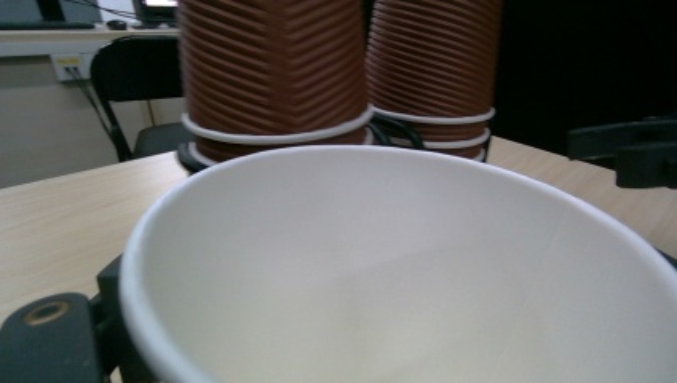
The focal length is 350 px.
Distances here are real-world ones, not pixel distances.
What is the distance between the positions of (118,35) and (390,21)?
1440 millimetres

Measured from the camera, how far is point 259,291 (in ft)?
0.281

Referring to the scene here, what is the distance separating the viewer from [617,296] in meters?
0.063

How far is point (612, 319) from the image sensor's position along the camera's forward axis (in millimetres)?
63

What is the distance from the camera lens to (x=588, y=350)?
66mm

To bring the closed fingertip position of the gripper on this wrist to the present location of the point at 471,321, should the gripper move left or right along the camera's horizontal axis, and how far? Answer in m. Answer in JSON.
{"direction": "right", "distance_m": 0.025}

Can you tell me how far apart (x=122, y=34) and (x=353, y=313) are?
1551mm

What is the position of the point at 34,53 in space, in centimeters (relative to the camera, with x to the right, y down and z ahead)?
(-99.5, -45.2, 112.4)

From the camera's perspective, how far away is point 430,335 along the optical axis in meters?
0.094

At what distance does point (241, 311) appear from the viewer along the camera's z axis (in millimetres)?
81

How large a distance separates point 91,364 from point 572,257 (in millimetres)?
89

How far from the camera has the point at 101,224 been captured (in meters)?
0.330

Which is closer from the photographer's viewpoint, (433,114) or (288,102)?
(288,102)

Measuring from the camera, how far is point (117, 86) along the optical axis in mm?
913

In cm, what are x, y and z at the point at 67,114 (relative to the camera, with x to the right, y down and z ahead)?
(-98.7, -28.3, 125.1)

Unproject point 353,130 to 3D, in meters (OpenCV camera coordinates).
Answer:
(0.006, -0.026, 0.149)

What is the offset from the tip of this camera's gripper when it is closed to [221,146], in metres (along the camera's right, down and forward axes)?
(-0.056, -0.026, 0.024)

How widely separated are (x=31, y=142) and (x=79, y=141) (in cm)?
13.7

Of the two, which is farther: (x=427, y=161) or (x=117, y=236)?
(x=117, y=236)

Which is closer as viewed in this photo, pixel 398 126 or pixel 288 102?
pixel 288 102

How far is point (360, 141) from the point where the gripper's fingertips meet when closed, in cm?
5.3

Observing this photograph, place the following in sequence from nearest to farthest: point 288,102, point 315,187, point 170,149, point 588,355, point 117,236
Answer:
point 588,355 < point 315,187 < point 288,102 < point 117,236 < point 170,149

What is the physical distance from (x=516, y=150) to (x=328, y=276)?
504 mm

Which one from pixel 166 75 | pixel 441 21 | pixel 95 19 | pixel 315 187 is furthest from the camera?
pixel 95 19

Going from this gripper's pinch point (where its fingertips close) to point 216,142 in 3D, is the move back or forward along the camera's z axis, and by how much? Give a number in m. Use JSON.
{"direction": "forward", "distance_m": 0.025}

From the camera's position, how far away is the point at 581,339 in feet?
0.223
